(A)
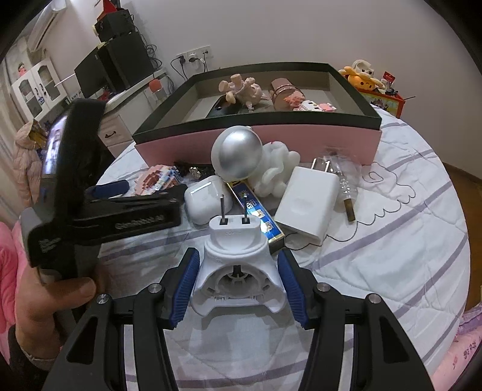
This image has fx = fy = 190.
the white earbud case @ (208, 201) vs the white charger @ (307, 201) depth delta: 32 mm
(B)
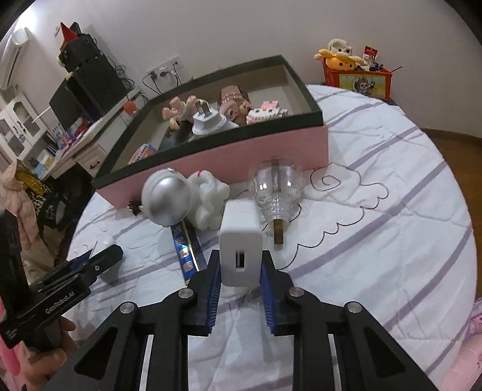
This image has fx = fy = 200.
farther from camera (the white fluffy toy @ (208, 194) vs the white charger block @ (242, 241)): The white fluffy toy
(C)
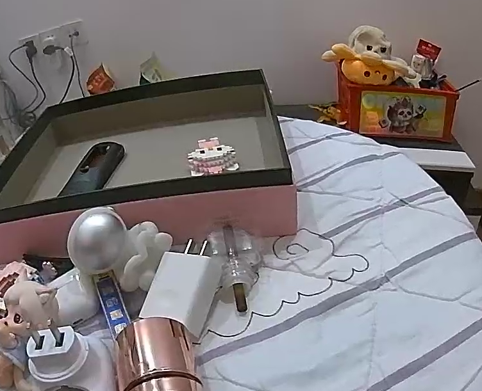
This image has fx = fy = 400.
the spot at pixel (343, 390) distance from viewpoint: 196 mm
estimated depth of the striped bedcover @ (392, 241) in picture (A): 114 mm
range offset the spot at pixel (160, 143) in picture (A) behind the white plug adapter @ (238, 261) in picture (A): 106 mm
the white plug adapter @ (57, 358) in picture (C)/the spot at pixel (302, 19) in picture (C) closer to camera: The white plug adapter @ (57, 358) in picture (C)
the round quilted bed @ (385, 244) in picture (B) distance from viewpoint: 110 mm
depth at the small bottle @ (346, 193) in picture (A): 140 mm
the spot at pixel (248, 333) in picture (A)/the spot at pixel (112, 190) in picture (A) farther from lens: The spot at pixel (112, 190) in picture (A)
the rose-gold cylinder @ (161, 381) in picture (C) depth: 176 mm
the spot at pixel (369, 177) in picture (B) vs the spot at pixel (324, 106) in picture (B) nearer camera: The spot at pixel (369, 177) in picture (B)
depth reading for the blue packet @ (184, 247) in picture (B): 148 mm
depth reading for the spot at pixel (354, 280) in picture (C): 263 mm
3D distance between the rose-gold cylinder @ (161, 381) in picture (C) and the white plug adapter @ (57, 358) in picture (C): 58 mm
